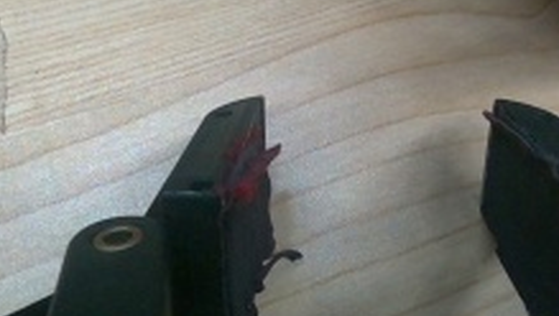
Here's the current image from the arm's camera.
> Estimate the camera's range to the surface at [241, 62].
I'd say 125 millimeters.
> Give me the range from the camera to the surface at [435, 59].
122 millimeters, roughly.
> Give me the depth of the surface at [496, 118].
The camera is 87 millimeters from the surface at [496, 118].
